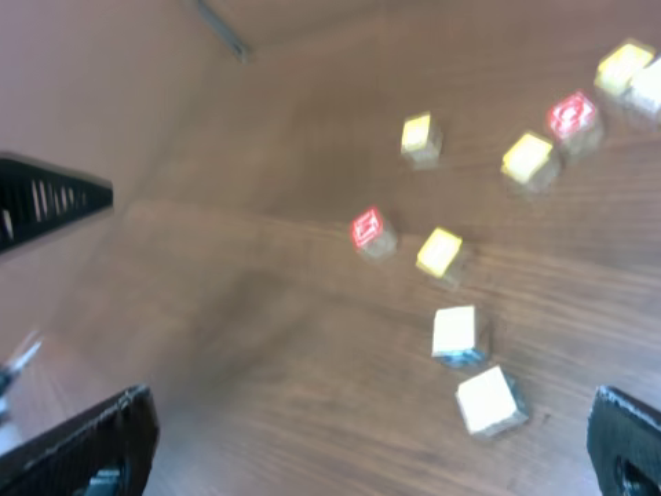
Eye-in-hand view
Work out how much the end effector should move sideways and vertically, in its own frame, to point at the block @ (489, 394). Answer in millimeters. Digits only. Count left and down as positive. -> -73, 129
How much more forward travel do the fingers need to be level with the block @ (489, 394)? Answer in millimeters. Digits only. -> 144
